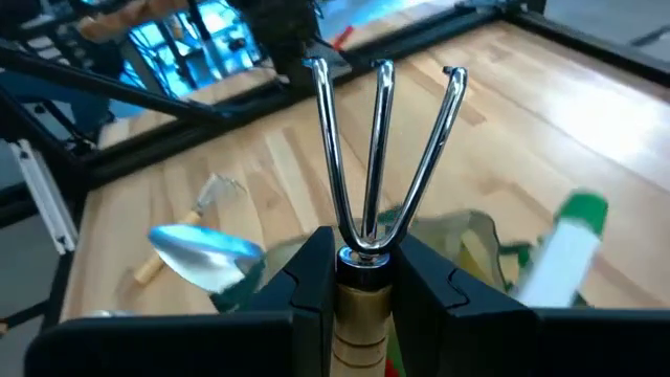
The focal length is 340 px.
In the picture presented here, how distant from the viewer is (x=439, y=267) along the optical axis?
77mm

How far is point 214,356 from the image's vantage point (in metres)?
0.034

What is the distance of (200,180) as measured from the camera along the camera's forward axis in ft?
1.538

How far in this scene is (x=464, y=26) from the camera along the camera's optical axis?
1.863 ft

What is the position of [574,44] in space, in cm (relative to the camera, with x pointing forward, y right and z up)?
(47.7, 34.1, 20.1)

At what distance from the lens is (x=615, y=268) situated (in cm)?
27.3

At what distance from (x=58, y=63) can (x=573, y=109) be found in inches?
24.30

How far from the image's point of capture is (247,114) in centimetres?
52.6

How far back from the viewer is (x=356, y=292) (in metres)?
0.088

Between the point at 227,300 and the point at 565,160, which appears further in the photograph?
the point at 565,160

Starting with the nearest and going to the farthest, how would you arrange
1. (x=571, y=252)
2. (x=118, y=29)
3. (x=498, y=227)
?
(x=571, y=252) < (x=498, y=227) < (x=118, y=29)

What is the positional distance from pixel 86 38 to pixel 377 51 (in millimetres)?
1234

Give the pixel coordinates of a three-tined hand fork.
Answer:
(379, 157)

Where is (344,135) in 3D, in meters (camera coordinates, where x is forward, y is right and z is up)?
(0.466, 0.016, 0.070)

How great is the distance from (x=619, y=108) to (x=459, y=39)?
10.53 inches

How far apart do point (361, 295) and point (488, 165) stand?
33.3cm

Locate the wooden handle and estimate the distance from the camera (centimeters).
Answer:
(361, 320), 9.1 centimeters

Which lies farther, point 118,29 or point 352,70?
point 118,29

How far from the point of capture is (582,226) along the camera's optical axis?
12.2cm
